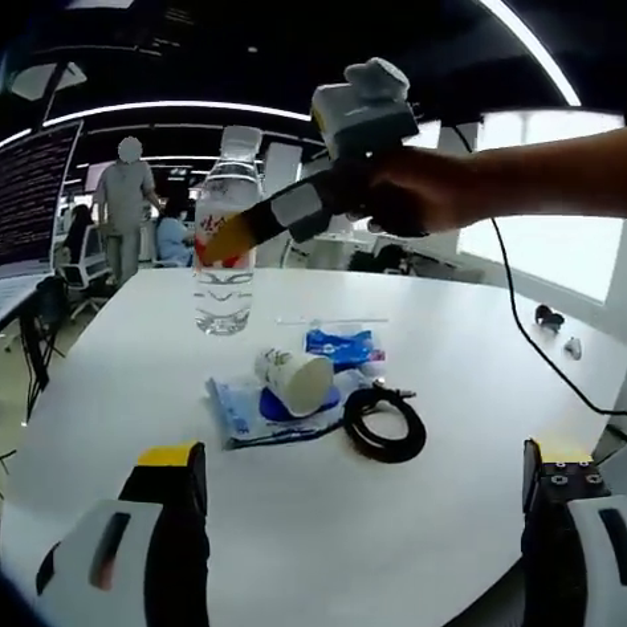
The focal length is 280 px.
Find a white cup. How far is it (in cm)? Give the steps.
Position in the image: (300, 377)
Endpoints: (285, 405), (298, 351)
Size in the image = sqrt((298 - 285)**2 + (405 - 351)**2) = 56 px
Physical size ~ 6.2 cm
Distance from the camera = focal length * physical size / size in the image = 280 * 6.2 / 56 = 31.0 cm
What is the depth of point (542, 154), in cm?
14.1
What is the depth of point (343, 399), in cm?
36.7
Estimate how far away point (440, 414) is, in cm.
37.5
